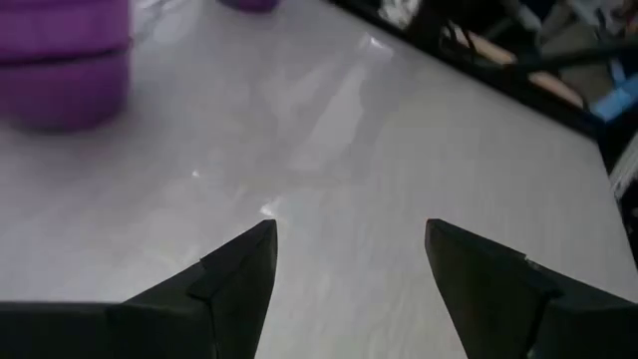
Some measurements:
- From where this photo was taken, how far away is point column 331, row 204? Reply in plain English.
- Relative to the camera, point column 331, row 204 sits at a depth of 31.2 cm.
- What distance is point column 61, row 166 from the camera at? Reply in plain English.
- The range from the camera to point column 61, row 166 is 25.4 cm.
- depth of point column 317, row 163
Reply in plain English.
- Relative to the camera, point column 317, row 163 sits at a depth of 33.6 cm.
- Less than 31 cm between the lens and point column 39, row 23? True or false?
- True
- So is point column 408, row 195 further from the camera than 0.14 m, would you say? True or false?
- True
